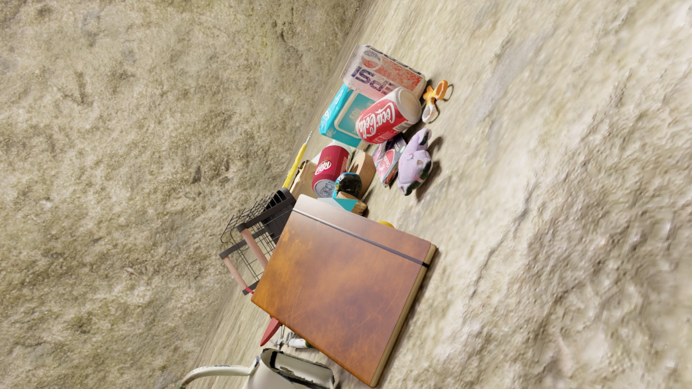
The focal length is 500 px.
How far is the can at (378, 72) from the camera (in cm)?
85.9
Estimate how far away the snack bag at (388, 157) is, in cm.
84.5
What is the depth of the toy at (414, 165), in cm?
67.2
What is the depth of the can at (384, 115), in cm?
82.3
